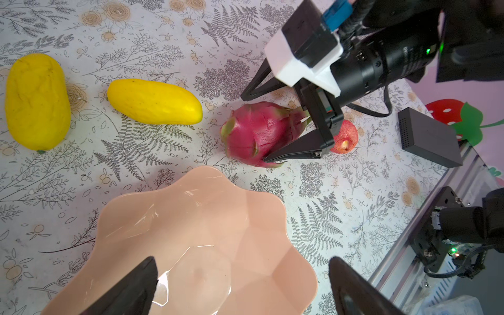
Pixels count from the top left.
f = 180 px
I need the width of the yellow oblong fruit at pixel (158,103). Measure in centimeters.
5.3 cm
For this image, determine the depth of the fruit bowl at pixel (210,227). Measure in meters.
0.229 m
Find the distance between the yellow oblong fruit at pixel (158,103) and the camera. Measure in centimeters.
23.2 cm
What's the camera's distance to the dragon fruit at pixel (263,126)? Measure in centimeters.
20.5 cm
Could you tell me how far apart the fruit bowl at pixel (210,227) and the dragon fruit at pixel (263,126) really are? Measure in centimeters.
13.7 cm
